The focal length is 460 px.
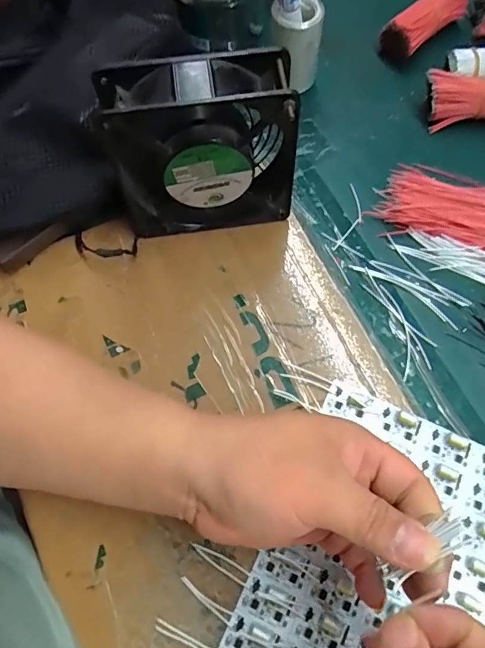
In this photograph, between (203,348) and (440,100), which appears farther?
(440,100)

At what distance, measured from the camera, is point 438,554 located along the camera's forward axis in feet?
0.631

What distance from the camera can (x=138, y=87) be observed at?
0.287 m

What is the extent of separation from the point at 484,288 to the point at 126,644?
34.2 cm

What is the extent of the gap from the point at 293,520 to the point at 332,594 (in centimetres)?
11.3

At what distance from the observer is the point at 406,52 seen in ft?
1.375

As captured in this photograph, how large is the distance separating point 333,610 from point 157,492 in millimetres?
136

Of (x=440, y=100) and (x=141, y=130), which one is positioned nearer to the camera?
(x=141, y=130)

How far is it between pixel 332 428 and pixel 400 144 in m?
0.292

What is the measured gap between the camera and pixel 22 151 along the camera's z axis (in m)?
0.358

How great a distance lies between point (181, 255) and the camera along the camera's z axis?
369 millimetres

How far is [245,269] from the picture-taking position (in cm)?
36.0

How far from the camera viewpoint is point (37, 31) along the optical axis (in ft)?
1.209

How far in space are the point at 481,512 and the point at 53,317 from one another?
0.326 m

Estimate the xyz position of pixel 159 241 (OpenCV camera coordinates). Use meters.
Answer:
(-0.066, -0.065, 0.375)

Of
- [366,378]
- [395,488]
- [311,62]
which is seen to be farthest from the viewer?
[311,62]

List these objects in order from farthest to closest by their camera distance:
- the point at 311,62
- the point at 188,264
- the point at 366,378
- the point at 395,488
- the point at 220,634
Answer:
the point at 311,62, the point at 188,264, the point at 366,378, the point at 220,634, the point at 395,488

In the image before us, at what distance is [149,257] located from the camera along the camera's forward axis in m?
0.369

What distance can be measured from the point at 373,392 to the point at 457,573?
121 millimetres

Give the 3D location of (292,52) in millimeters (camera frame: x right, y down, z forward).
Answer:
(41, -223, 389)

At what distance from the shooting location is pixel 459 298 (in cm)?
34.7

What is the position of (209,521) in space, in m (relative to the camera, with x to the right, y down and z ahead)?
(-0.016, 0.097, 0.224)

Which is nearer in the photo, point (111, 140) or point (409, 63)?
point (111, 140)
